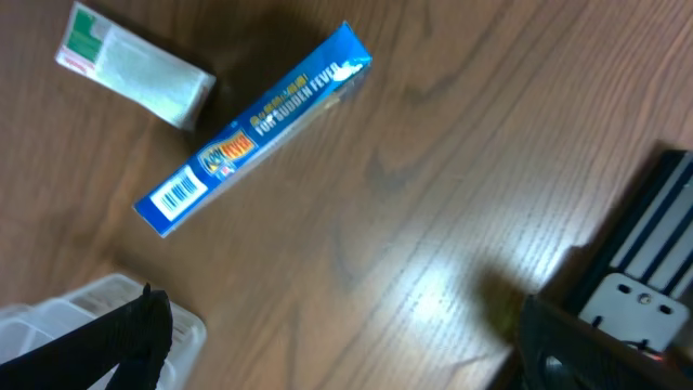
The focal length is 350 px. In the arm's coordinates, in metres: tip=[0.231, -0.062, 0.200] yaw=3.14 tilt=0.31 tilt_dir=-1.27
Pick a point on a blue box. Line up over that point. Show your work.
Blue box: pixel (311, 88)
Where the gripper would land: (367, 202)
Error right in the image ≈ -0.029 m
Error up in the image ≈ 0.079 m
Image right, in the arm's axes = (cos(yaw), sin(yaw)) = (cos(3.14), sin(3.14)) = (-1.000, 0.002)
Image up, in the arm's axes = (-sin(yaw), cos(yaw)) = (-0.002, -1.000)
Move = error right × image right + error up × image up = -0.029 × (-1.000, 0.002) + 0.079 × (-0.002, -1.000) = (0.029, -0.079) m
New position = tip + move = (0.231, -0.062) + (0.029, -0.079) = (0.260, -0.141) m
Distance to move = √(0.029² + (-0.079)²) = 0.084 m
Lined up before moving (within 0.02 m)? 0.084 ≥ 0.02, so no
